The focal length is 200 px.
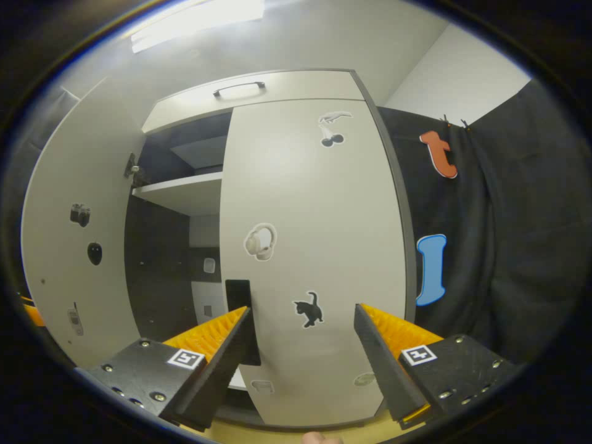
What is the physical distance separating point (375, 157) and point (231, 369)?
31.9cm

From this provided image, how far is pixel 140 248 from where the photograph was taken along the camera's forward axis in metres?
0.319

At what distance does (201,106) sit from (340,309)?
48.5 centimetres

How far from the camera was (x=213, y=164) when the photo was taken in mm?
569

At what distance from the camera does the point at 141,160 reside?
0.316 meters

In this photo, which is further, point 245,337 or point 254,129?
point 254,129

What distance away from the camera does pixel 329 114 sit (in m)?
0.286

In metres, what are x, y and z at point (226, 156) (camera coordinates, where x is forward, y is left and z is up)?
(0.270, 0.105, 0.112)

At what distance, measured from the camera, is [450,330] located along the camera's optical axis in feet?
1.676

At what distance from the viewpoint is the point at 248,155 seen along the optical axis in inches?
10.62

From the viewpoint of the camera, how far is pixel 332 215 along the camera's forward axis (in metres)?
0.249

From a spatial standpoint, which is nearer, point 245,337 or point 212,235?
point 245,337

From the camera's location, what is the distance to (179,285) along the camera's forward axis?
44.4 cm

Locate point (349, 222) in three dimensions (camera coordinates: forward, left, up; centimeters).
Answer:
(24.7, -6.9, -0.1)

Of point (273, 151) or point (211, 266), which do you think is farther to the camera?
point (211, 266)

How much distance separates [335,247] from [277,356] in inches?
7.52

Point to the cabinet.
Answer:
(275, 86)

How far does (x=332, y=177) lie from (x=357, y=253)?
0.120 m
